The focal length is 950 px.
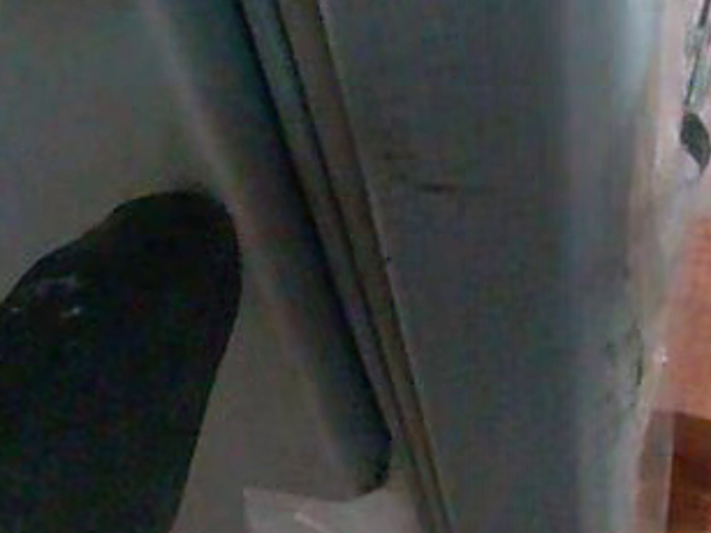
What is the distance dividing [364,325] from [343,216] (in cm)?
2.0

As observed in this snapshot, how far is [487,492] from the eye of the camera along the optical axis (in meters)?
0.142

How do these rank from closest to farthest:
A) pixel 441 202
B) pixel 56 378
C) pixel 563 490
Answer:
pixel 56 378, pixel 441 202, pixel 563 490

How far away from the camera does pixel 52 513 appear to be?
0.223ft

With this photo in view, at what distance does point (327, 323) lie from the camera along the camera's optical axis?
121 millimetres

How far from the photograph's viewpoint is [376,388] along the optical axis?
0.433ft

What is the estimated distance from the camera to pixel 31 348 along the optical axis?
7.3cm

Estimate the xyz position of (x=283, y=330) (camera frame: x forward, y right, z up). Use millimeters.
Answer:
(119, -8, -8)

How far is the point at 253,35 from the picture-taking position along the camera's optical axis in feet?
0.294

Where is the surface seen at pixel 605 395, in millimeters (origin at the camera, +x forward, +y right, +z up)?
(123, 33, -17)

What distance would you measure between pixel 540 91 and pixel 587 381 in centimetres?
4.7

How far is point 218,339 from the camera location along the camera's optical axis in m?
0.096

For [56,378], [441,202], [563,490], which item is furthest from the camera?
[563,490]

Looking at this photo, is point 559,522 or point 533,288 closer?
point 533,288

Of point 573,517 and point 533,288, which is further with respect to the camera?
point 573,517

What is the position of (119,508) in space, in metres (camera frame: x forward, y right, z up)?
(0.076, -0.018, -0.018)

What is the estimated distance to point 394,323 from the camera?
0.117 meters

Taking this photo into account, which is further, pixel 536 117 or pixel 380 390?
pixel 380 390

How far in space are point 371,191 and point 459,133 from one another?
0.012 metres

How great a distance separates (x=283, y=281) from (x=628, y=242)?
4.0cm

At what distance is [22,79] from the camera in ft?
0.302

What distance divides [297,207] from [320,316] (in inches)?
0.72
